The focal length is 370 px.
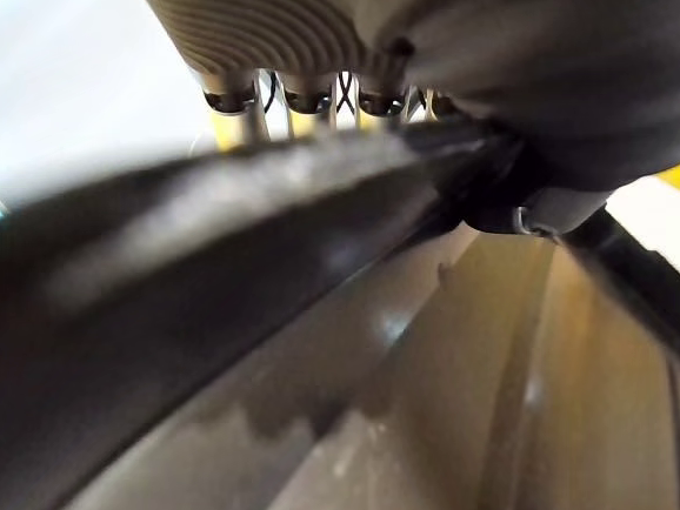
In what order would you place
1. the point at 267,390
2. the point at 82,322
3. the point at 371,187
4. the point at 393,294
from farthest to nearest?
the point at 267,390
the point at 393,294
the point at 371,187
the point at 82,322

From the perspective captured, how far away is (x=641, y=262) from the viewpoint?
0.085m

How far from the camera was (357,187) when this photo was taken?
4.6 centimetres

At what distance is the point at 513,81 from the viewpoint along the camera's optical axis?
0.047 metres

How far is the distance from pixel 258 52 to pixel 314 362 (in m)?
0.056

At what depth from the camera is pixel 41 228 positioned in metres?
0.028

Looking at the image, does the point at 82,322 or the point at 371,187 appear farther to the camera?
the point at 371,187

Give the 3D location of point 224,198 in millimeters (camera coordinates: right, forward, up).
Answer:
(-11, 36, 6)

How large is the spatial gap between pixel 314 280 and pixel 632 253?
0.081 meters

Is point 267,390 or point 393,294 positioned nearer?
point 393,294

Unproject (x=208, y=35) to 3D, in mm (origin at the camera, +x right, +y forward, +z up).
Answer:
(-17, 50, 29)

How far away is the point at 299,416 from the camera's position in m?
0.082

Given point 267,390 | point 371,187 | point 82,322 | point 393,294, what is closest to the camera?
point 82,322

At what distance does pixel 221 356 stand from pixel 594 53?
4.6 cm

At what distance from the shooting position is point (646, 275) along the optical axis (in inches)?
3.36

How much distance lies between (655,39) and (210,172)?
39mm

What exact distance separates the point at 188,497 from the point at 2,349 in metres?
0.084

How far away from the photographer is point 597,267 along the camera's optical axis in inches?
3.45

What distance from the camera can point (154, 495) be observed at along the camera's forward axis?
7.1 cm

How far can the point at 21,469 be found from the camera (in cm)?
2.3

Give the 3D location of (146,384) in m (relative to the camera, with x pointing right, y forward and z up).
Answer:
(-0.016, 0.030, -0.011)

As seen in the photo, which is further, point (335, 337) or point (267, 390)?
point (267, 390)
